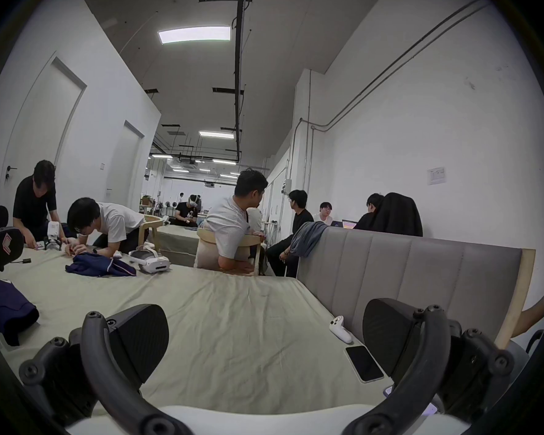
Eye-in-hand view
Q1. Of the two, pixel [298, 79] and pixel [268, 314], which is closest to the camera?
A1. pixel [268, 314]

Q2. Of the two, pixel [337, 144] and pixel [360, 211], which is closest to the camera?
A2. pixel [360, 211]

Q3. Of the two, pixel [406, 166] and pixel [368, 181], which is closest to the camera?
A3. pixel [406, 166]

Q4. So how far away from us is pixel [382, 186] in this picture? Report lengths in metres.
A4. 2.03

Q5. Report the point-to-point distance between pixel [337, 144] and pixel [360, 211]. Report lengths in metres.
A5. 1.71

